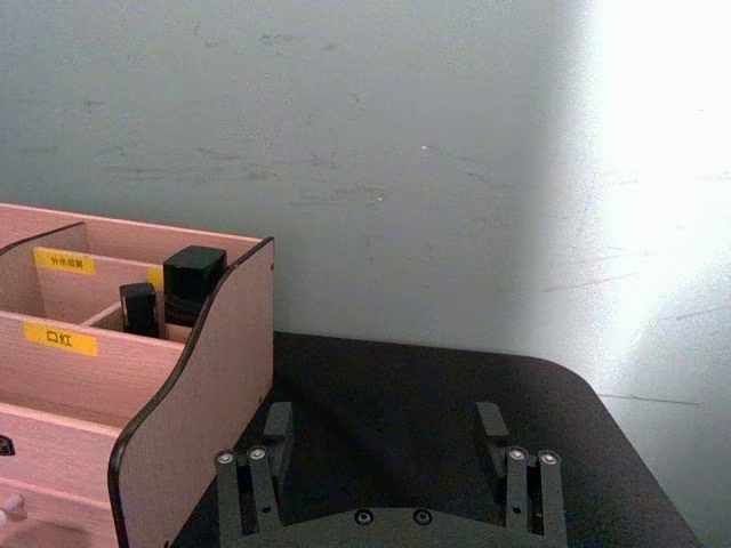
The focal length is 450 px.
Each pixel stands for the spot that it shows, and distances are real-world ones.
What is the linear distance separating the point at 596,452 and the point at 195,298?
0.321m

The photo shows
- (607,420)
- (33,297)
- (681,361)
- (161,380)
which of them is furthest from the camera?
(681,361)

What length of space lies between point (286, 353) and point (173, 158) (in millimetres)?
219

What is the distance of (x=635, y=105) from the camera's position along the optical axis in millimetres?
392

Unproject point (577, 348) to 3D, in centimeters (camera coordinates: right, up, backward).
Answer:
(23.3, -8.1, -48.6)

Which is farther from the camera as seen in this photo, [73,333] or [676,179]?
[676,179]

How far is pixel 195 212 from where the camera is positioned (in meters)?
0.453

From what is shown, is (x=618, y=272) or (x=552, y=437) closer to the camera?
(x=552, y=437)

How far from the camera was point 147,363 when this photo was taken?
0.859ft

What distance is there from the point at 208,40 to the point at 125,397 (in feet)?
0.999

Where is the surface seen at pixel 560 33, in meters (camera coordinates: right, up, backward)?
(0.166, 0.202, -0.374)

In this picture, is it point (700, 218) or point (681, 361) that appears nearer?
point (700, 218)

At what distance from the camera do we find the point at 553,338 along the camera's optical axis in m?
0.482

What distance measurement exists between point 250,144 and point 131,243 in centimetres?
14.0

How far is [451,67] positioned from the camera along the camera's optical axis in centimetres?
38.8

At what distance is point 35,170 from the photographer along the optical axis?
44.7cm

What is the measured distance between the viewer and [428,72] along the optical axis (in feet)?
1.281

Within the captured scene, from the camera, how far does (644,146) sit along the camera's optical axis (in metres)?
0.404

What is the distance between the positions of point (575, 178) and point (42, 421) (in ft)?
1.437

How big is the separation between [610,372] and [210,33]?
1.735ft

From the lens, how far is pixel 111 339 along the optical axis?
26.1cm

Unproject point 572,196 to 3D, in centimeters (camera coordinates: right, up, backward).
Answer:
(20.0, 7.4, -42.5)

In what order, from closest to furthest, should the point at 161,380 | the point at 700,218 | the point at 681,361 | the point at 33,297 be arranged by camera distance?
the point at 161,380
the point at 33,297
the point at 700,218
the point at 681,361
